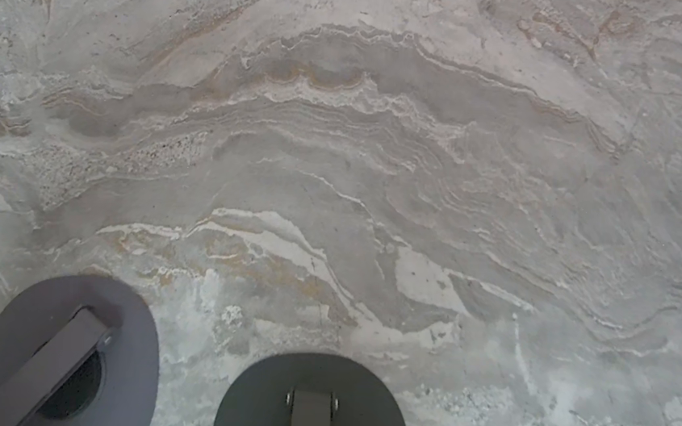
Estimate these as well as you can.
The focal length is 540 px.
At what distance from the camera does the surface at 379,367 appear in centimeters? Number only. 24.4
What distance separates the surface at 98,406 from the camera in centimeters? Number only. 23.4
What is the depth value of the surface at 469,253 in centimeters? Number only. 25.8
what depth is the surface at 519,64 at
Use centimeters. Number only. 28.2
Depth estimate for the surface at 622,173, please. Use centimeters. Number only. 27.0
